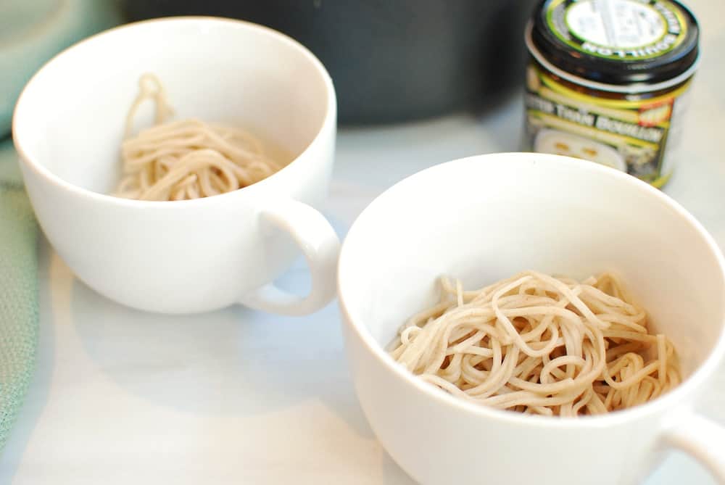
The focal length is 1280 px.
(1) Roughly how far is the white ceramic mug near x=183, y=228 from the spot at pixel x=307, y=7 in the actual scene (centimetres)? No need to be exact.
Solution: ~14 centimetres
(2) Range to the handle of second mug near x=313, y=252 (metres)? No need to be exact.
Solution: ~0.45 metres
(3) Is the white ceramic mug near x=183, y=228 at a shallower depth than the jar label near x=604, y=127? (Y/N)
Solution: Y
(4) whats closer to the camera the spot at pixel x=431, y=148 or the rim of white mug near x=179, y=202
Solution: The rim of white mug near x=179, y=202
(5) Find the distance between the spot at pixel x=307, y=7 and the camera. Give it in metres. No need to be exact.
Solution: ~0.55 metres
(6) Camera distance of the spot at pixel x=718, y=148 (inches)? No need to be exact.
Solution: ~23 inches
